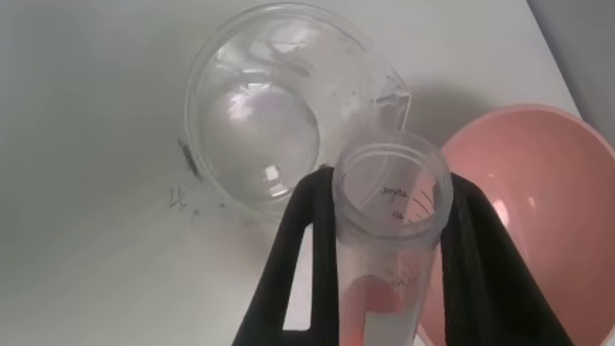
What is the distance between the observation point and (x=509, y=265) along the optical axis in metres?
0.085

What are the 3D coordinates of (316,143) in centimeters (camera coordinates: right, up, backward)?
(0.6, 1.7, -27.5)

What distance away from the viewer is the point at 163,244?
0.836 ft

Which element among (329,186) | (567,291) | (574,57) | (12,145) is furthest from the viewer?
(574,57)

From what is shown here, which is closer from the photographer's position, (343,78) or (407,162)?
(407,162)

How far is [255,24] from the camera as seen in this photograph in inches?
10.43

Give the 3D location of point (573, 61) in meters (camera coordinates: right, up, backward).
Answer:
(0.183, 0.077, -0.307)

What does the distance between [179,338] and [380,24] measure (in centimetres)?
21.9

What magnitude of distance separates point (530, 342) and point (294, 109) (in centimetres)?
21.7

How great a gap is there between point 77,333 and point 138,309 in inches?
1.23

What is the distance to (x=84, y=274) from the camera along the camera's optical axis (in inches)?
9.67

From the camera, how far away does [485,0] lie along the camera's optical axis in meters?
0.306

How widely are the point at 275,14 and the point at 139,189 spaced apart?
0.122m

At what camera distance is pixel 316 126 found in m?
0.276

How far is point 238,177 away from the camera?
0.867 ft

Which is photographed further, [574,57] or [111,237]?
[574,57]

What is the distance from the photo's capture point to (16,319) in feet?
0.780

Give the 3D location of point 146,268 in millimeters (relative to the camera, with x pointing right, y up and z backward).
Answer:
(-86, -52, -253)

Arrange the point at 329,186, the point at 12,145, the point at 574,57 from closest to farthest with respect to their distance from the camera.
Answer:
the point at 329,186, the point at 12,145, the point at 574,57

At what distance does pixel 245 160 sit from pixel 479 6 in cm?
18.6

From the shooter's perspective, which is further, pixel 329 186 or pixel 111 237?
pixel 111 237

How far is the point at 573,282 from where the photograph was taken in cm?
26.4

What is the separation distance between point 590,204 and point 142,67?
0.872 feet
